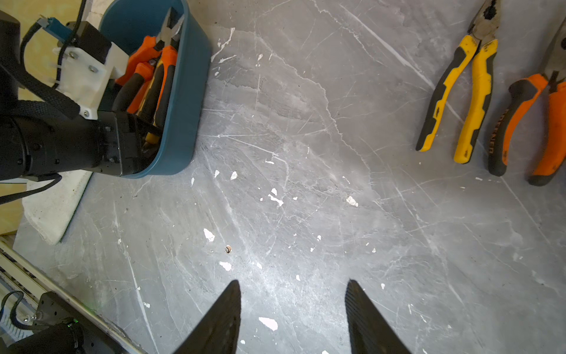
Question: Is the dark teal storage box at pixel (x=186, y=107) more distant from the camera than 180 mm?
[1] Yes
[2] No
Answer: [1]

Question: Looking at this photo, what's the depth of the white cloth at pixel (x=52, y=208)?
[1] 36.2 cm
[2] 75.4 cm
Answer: [1]

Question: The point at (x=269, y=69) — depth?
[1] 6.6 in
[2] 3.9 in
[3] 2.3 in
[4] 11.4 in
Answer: [4]

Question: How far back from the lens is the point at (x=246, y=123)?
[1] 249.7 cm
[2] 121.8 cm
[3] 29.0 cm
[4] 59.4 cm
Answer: [3]

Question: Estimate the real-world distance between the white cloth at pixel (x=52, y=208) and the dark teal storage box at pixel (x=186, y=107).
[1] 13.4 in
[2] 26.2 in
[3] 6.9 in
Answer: [1]

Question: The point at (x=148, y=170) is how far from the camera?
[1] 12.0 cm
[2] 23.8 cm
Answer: [2]

